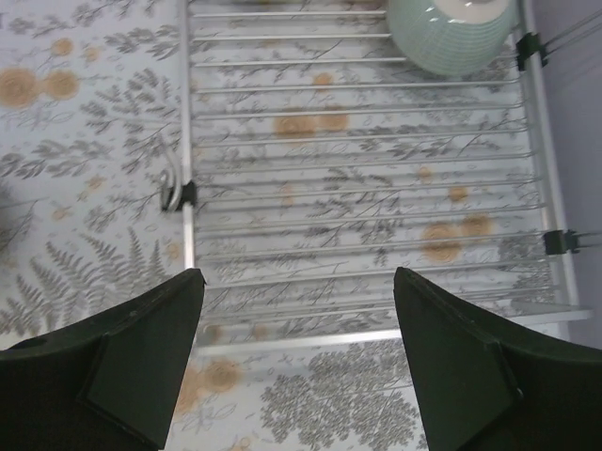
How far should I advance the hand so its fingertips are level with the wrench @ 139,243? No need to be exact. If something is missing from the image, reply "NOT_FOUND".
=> NOT_FOUND
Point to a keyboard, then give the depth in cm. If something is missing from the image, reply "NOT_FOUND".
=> NOT_FOUND
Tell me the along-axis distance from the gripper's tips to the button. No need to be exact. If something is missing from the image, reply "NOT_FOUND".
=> NOT_FOUND
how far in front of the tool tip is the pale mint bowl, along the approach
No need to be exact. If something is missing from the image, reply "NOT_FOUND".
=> 23cm or so.
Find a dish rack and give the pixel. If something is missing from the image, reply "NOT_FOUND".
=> 357,169
